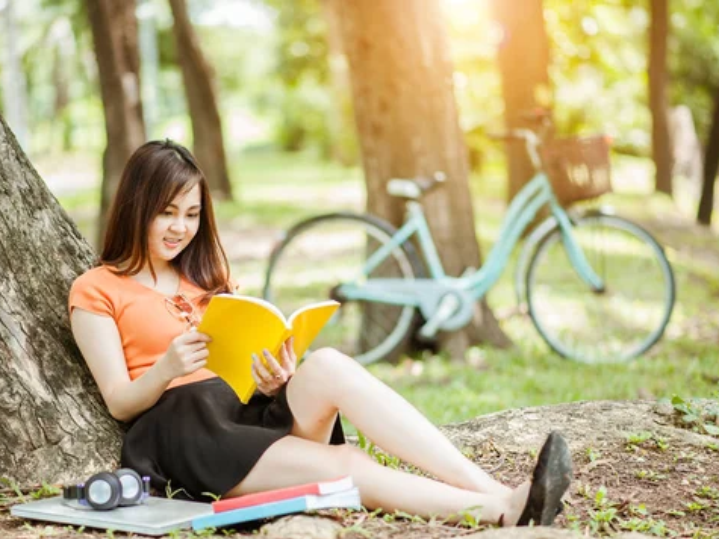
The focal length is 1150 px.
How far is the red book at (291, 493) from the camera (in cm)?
317.6
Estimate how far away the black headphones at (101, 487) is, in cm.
330.7
